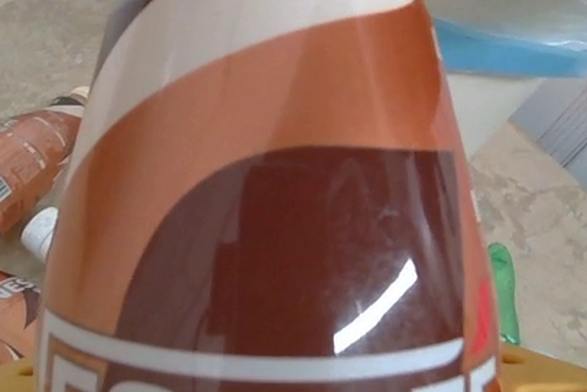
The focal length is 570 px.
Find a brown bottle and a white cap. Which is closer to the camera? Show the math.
Brown bottle: at (269, 331), depth ~ 4.6 cm
White cap: at (38, 233), depth ~ 34.0 cm
Depths: 4.6 < 34.0
Answer: brown bottle
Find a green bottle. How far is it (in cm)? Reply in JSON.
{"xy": [506, 269], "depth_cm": 42.9}
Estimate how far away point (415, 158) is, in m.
0.051
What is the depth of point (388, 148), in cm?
5.0
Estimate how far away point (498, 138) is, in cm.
67.2
